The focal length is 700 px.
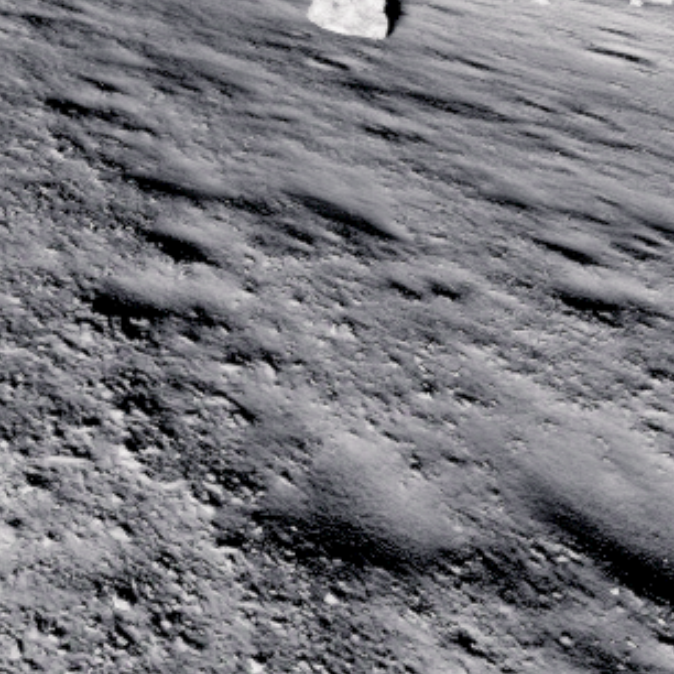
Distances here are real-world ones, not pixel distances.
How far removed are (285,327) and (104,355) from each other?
53.6 inches

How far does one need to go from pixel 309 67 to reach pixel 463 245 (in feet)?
19.8

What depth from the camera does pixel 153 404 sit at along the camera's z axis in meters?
4.01

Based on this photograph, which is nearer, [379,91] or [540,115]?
[379,91]

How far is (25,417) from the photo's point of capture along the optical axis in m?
3.63

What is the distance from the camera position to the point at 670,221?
9104 mm

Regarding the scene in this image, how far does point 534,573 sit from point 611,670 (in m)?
0.52

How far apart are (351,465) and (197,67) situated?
26.3ft

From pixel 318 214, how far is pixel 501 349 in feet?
7.42

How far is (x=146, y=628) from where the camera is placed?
114 inches

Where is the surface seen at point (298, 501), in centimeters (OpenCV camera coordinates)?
(-23, 86, 373)

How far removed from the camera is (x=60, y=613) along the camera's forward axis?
2.82 m

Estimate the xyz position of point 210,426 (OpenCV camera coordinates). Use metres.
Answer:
(-0.75, 0.51, 4.00)

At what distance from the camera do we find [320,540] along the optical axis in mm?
3565

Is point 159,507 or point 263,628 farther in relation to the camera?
point 159,507

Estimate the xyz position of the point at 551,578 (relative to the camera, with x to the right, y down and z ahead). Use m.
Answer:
(1.05, 1.22, 3.83)

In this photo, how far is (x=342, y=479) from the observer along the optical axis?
397cm

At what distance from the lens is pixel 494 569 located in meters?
3.76

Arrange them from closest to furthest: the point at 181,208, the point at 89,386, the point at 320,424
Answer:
the point at 89,386
the point at 320,424
the point at 181,208

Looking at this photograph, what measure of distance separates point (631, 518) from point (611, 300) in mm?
2906

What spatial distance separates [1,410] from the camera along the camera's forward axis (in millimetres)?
3609

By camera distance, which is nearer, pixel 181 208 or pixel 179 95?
pixel 181 208

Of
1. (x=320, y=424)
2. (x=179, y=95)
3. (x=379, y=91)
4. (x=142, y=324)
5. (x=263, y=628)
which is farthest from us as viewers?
(x=379, y=91)
